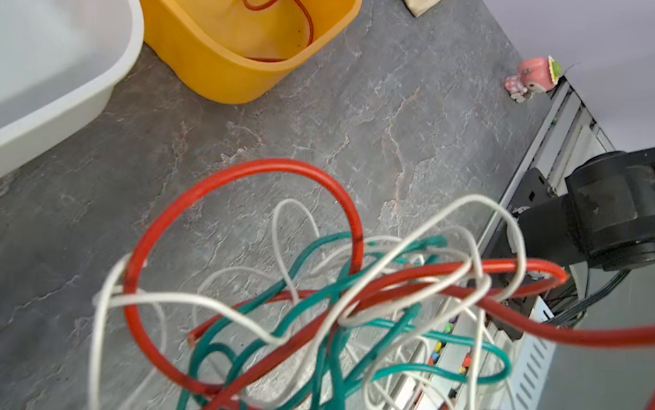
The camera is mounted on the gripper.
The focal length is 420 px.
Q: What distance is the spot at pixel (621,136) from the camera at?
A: 63.7 centimetres
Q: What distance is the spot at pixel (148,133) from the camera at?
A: 27.8 centimetres
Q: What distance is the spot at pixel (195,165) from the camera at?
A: 28.8 centimetres
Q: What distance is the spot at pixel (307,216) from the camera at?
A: 31.9 centimetres
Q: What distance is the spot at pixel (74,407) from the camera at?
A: 21.8 centimetres
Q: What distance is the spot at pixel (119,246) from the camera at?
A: 25.0 centimetres
